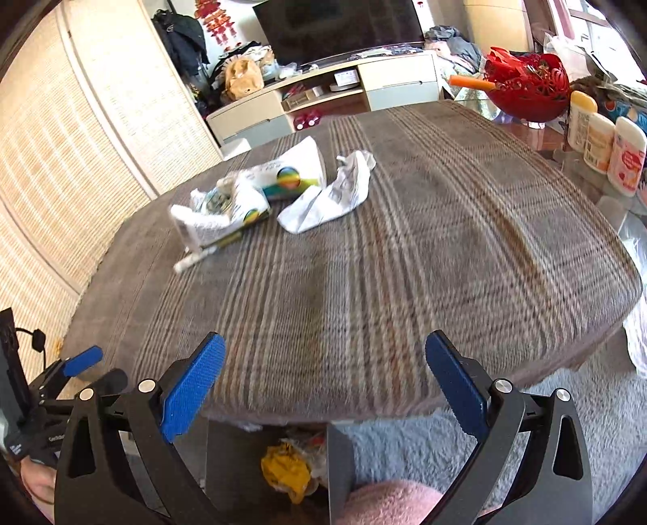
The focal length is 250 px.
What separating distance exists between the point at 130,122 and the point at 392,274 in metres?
0.969

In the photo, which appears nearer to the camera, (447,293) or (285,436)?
(447,293)

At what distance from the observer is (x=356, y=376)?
0.143 m

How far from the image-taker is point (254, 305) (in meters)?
0.207

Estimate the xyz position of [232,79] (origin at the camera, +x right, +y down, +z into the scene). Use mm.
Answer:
(-557, -1154, 1146)

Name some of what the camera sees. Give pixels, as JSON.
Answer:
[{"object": "red basket", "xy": [525, 89]}, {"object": "pink fluffy garment", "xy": [388, 505]}, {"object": "pale rug", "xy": [549, 381]}]

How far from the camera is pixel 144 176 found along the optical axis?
667 millimetres

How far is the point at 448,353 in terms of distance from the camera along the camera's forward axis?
84 mm

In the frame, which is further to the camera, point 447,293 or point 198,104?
point 198,104

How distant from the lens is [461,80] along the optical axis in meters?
0.304

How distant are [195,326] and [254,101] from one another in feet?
4.857

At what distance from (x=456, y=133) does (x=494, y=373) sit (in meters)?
0.339

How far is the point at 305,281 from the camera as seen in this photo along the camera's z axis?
207 millimetres

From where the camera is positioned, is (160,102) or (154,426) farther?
(160,102)

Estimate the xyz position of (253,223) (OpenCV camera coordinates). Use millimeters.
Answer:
(-82, -50, 285)

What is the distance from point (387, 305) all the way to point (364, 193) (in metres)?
0.124

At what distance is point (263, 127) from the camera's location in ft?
4.426

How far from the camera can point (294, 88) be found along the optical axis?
1.249 m
